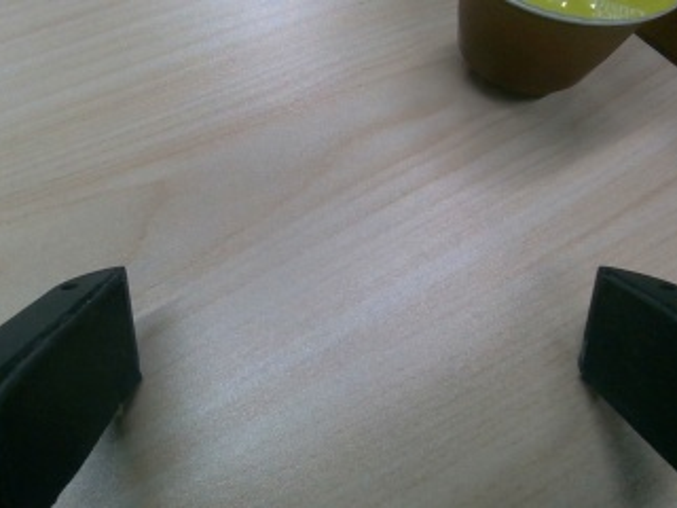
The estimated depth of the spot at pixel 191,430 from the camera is 9 centimetres.
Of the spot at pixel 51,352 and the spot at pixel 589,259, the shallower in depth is the spot at pixel 51,352.
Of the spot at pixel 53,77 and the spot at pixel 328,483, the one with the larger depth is the spot at pixel 53,77.
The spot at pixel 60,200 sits 12 centimetres from the camera.
